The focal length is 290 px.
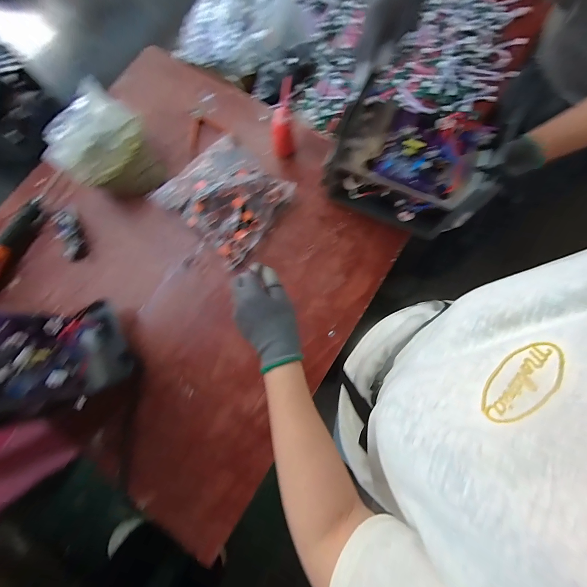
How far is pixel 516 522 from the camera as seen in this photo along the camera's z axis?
0.142 metres

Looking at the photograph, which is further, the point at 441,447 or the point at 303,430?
the point at 303,430

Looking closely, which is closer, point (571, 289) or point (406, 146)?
point (571, 289)

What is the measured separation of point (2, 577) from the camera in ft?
3.037

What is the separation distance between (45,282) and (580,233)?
51.38 inches

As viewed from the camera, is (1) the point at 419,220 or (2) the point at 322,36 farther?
(2) the point at 322,36

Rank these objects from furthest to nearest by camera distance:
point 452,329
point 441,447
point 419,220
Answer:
point 419,220 → point 452,329 → point 441,447

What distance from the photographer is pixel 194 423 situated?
0.503 m

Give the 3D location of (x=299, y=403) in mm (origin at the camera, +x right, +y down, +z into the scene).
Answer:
(7, 124, 323)

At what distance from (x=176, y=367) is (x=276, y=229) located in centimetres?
32.9

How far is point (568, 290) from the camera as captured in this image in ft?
0.649

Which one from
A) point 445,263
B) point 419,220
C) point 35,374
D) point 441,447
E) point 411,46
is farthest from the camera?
point 445,263

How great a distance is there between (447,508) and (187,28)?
1.064 meters

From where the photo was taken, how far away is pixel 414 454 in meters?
0.200

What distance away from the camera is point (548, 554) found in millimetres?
128

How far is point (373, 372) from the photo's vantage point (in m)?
0.403

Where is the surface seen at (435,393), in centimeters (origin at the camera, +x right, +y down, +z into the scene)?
(10.8, 7.5, 21.7)

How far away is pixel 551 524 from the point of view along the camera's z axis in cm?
13.3

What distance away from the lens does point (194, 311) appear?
0.557m

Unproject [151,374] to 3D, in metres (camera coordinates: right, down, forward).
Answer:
(-0.259, 0.149, 0.522)

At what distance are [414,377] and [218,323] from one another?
397 millimetres

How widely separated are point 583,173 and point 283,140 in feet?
2.286

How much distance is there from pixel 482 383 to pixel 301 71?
0.870 metres
